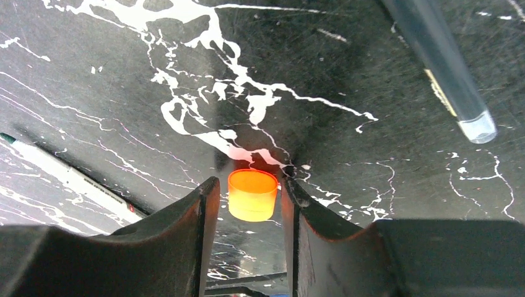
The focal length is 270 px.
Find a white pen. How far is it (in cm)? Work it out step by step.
Pixel: (75, 180)
Edges: (65, 186), (76, 169)
Apparent span = √((76 - 65)² + (186 - 169)²) = 20 px
Physical span ≈ 1.2 cm
Depth = focal length × physical span / apparent span = 270 × 1.2 / 20 = 16.2 cm
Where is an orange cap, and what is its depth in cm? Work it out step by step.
Pixel: (252, 184)
Edges: (229, 195), (275, 195)
Apparent span = 275 - 229 = 46 px
Physical span ≈ 2.5 cm
Depth = focal length × physical span / apparent span = 270 × 2.5 / 46 = 14.7 cm
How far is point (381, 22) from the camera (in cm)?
7.9
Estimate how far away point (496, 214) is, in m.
0.153
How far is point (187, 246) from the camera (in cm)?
8.4
